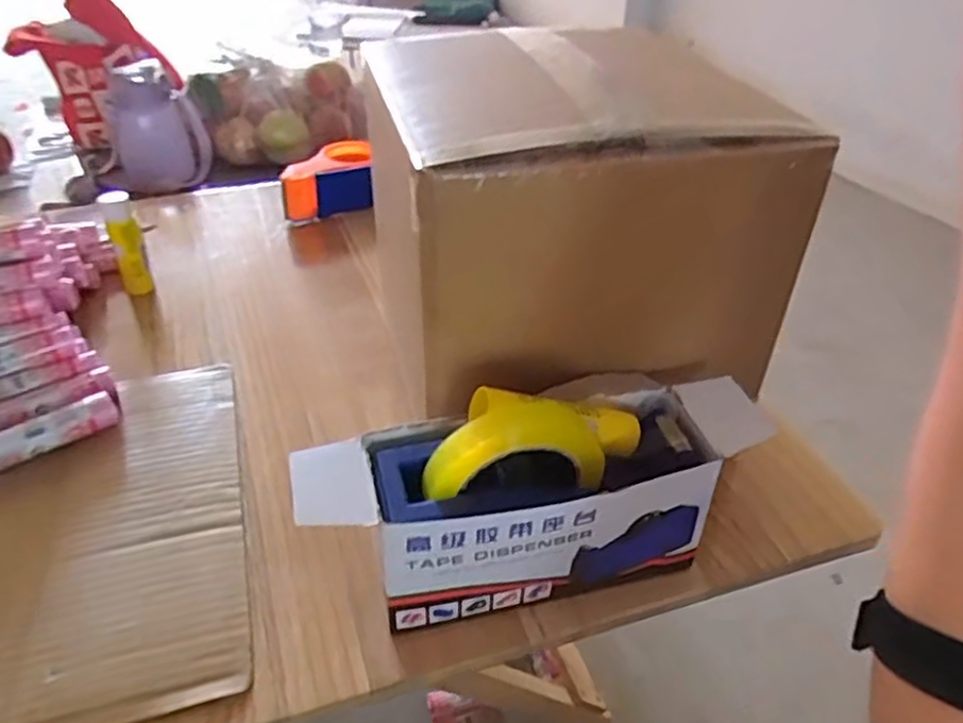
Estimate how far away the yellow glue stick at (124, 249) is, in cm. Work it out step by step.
Edges: (111, 190), (144, 295)
Actual size ≈ 11.4 cm
Apparent size = √((144 − 111)² + (295 − 190)²) = 110 px
Focal length ≈ 720 px
Distance = focal length × actual size ÷ apparent size = 720 × 11.4 ÷ 110 = 74.6 cm
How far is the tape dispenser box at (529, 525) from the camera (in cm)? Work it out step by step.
Edges: (303, 526), (765, 414)
Actual size ≈ 30.6 cm
Apparent size = √((765 − 303)² + (526 − 414)²) = 475 px
Distance = focal length × actual size ÷ apparent size = 720 × 30.6 ÷ 475 = 46.4 cm
